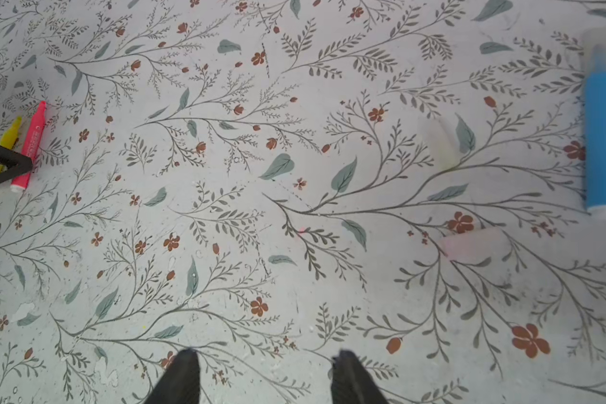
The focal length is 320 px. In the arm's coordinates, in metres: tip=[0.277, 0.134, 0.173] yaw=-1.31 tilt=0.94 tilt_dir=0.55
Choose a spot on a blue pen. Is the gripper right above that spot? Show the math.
Blue pen: at (601, 137)
Where the gripper would land: (342, 349)
Offset right in the image ~ 0.182 m
Offset up in the image ~ 0.119 m
Image right, in the arm's axes = (cos(yaw), sin(yaw)) = (cos(-1.31), sin(-1.31)) = (0.258, -0.966)
Image up, in the arm's axes = (-sin(yaw), cos(yaw)) = (0.966, 0.258)
Move = offset right * image right + offset up * image up = 0.182 * (0.258, -0.966) + 0.119 * (0.966, 0.258) = (0.162, -0.145) m
Target = tip + move = (0.277, 0.134) + (0.162, -0.145) = (0.439, -0.011) m
Length of the move = sqrt(0.162**2 + (-0.145)**2) = 0.217 m
Lined up (within 0.02 m)? 0.217 >= 0.02, so no
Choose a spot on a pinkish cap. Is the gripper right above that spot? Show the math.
Pinkish cap: at (472, 245)
Where the gripper would land: (342, 349)
Offset right in the image ~ 0.096 m
Offset up in the image ~ 0.062 m
Image right, in the arm's axes = (cos(yaw), sin(yaw)) = (cos(-1.31), sin(-1.31)) = (0.258, -0.966)
Image up, in the arm's axes = (-sin(yaw), cos(yaw)) = (0.966, 0.258)
Move = offset right * image right + offset up * image up = 0.096 * (0.258, -0.966) + 0.062 * (0.966, 0.258) = (0.085, -0.077) m
Target = tip + move = (0.277, 0.134) + (0.085, -0.077) = (0.362, 0.057) m
Length of the move = sqrt(0.085**2 + (-0.077)**2) = 0.115 m
Lined up (within 0.02 m)? 0.115 >= 0.02, so no
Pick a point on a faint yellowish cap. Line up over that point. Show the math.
Faint yellowish cap: at (445, 147)
Where the gripper would land: (342, 349)
Offset right in the image ~ 0.094 m
Offset up in the image ~ 0.135 m
Image right, in the arm's axes = (cos(yaw), sin(yaw)) = (cos(-1.31), sin(-1.31)) = (0.258, -0.966)
Image up, in the arm's axes = (-sin(yaw), cos(yaw)) = (0.966, 0.258)
Move = offset right * image right + offset up * image up = 0.094 * (0.258, -0.966) + 0.135 * (0.966, 0.258) = (0.155, -0.056) m
Target = tip + move = (0.277, 0.134) + (0.155, -0.056) = (0.432, 0.078) m
Length of the move = sqrt(0.155**2 + (-0.056)**2) = 0.165 m
Lined up before moving (within 0.02 m)? 0.165 >= 0.02, so no
